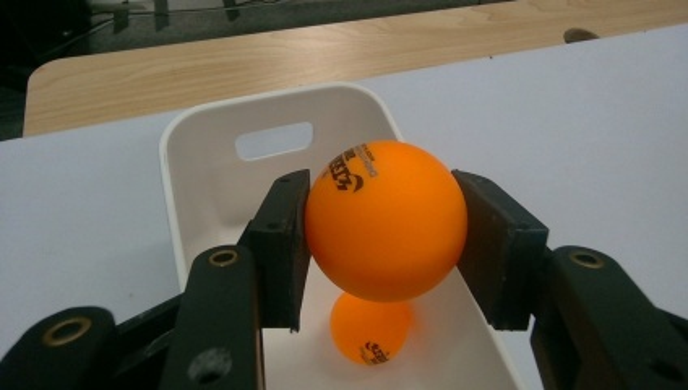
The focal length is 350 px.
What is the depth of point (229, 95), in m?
0.310
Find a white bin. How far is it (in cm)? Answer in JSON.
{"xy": [206, 174], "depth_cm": 18.1}
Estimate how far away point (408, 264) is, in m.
0.080
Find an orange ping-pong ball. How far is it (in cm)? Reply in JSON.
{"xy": [387, 220], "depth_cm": 7.9}
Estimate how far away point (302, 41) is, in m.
0.351
